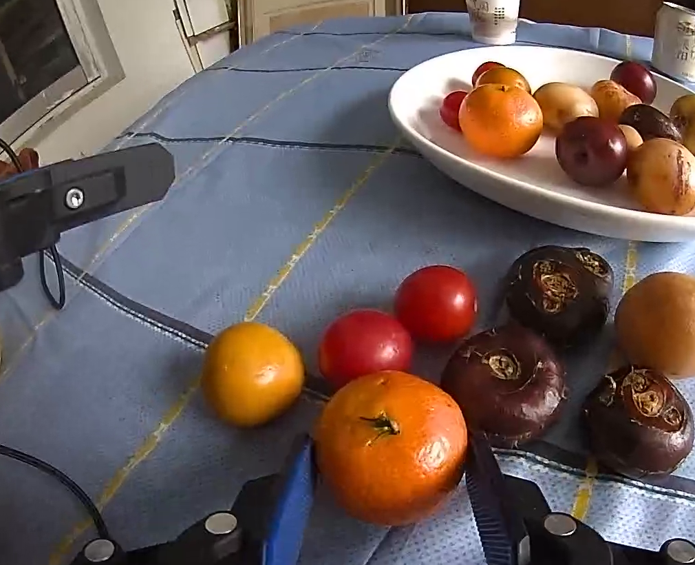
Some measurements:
Comparing how far point <380, 512> and point <309, 227> are from the camera, the farther is point <309, 227>.
Seen from the camera, point <247, 136> lies at a depth of 33.7 centimetres.
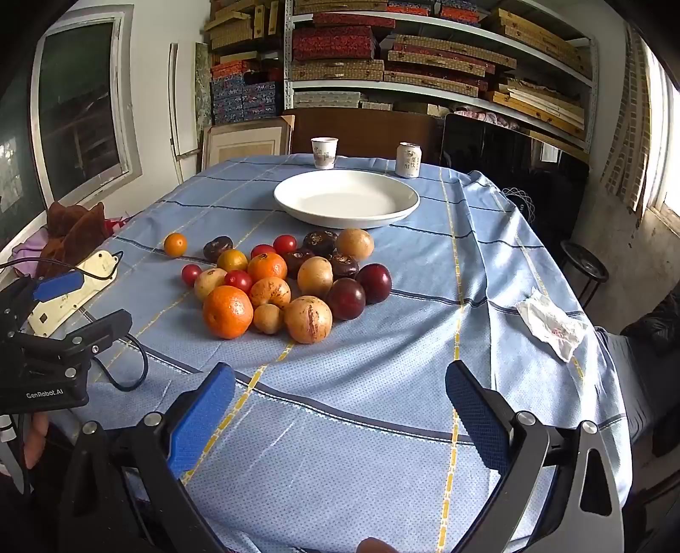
Comparing how far point <283, 231> and point <318, 313> are from the camera, the farther is point <283, 231>.
Seen from the camera, point <296, 394> lies at a depth of 18.0 centimetres.
